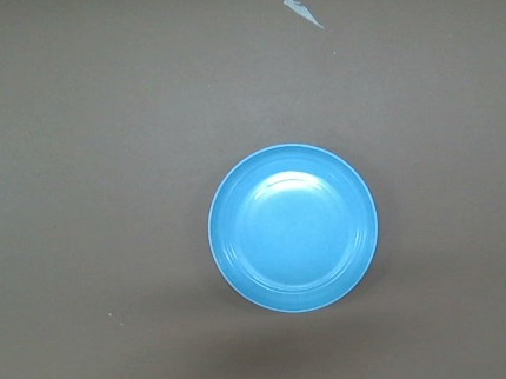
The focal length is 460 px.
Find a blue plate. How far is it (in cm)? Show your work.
Pixel: (293, 227)
Endpoints: (207, 228), (378, 228)
Size in pixels = 378 - 207 = 171 px
Real size ≈ 19.9 cm
Depth = focal length · real size / size in pixels = 460 · 19.9 / 171 = 53.5 cm
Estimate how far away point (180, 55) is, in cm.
52.4
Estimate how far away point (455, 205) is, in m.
0.559
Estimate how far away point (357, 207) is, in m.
0.540
